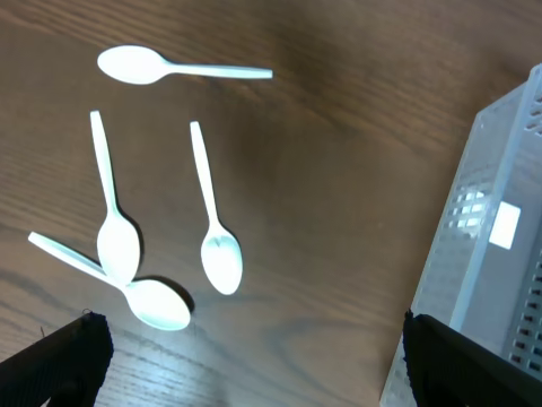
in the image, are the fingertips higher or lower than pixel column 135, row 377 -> higher
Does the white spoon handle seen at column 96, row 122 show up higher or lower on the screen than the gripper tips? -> higher
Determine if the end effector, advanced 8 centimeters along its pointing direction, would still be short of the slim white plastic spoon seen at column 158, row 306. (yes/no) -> yes
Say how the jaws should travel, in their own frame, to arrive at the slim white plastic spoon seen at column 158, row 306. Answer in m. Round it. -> 0.09 meters left, 0.16 meters down, 0.19 meters forward
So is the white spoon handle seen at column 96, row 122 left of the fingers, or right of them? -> left
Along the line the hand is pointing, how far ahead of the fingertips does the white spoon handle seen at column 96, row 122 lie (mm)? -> 282 millimeters
